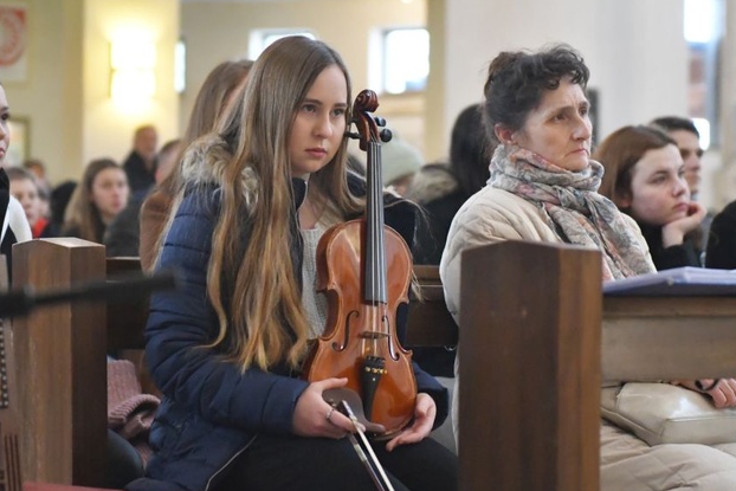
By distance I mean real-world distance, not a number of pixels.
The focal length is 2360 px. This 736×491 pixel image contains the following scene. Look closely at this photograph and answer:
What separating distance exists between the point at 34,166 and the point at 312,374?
1317 centimetres

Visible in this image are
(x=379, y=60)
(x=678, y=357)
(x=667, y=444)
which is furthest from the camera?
(x=379, y=60)

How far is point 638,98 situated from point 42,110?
19.0 feet

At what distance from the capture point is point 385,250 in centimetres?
463

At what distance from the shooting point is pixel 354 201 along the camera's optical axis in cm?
503

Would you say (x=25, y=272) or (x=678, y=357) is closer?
(x=678, y=357)

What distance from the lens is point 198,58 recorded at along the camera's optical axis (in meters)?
25.0

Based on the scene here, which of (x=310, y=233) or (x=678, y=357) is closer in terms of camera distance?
(x=678, y=357)

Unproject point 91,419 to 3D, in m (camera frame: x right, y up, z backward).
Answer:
(-0.59, -0.37, -5.01)

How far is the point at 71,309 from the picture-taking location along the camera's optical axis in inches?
196

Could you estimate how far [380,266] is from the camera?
4.57 metres

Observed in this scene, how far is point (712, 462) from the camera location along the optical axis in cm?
464

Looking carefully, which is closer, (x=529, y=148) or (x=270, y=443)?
(x=270, y=443)

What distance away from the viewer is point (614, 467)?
4728 mm

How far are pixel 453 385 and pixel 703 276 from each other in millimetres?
2357

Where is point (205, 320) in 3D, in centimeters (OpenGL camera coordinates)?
(-32, -15, -461)

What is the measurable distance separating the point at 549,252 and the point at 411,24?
68.0 feet

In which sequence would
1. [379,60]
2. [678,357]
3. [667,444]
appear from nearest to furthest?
1. [678,357]
2. [667,444]
3. [379,60]

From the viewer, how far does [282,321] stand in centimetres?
460

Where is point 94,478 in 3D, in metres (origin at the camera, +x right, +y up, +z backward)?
(-0.58, -0.50, -5.01)

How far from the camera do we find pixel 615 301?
387 cm

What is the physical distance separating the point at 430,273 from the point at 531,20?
14.9 meters

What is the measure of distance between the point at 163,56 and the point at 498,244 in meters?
14.1
